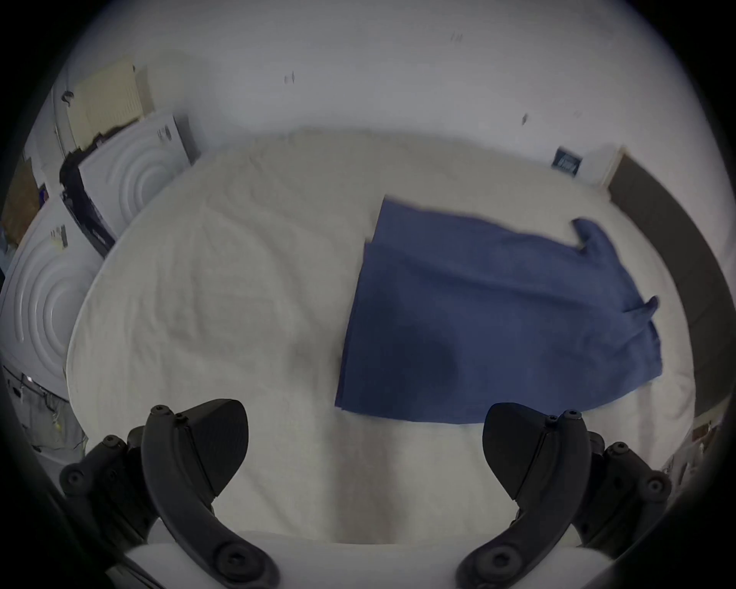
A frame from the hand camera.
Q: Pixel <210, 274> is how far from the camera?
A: 26.7 cm
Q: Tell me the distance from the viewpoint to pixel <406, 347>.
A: 21.1 cm
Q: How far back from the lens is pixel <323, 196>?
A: 36.2 cm
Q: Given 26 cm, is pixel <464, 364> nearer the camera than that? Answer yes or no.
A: yes
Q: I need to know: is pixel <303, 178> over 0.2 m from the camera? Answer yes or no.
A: yes
